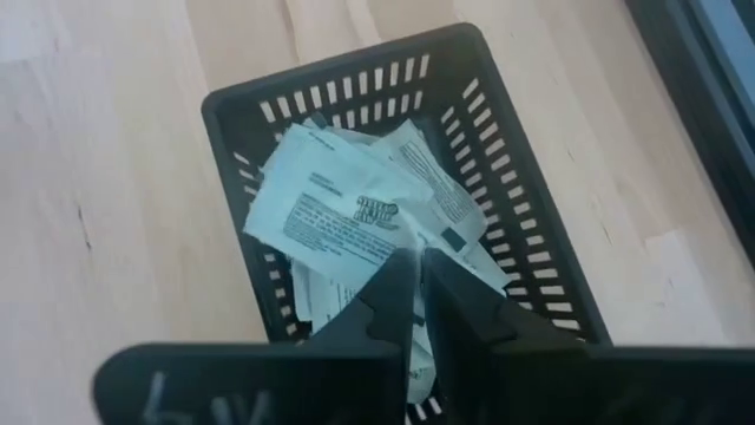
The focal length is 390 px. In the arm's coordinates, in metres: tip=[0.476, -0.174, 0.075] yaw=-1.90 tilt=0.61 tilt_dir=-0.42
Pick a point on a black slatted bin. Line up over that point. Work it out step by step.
Black slatted bin: at (422, 77)
Where the gripper would land: (387, 291)
Gap right in the picture: about 0.014 m
Gap up in the picture: about 0.092 m
Picture right, in the arm's axes = (cos(yaw), sin(yaw)) = (cos(-1.90), sin(-1.90)) = (-0.323, -0.946)
Picture up, in the arm's axes = (-sin(yaw), cos(yaw)) = (0.946, -0.323)
Move = gap right * picture right + gap up * picture up = 0.014 * (-0.323, -0.946) + 0.092 * (0.946, -0.323) = (0.083, -0.043) m
Target = tip + move = (0.476, -0.174) + (0.083, -0.043) = (0.559, -0.217) m
Length of the move = sqrt(0.083^2 + (-0.043)^2) = 0.093 m
Lined up before the move (within 0.02 m)? 0.093 >= 0.02, so no
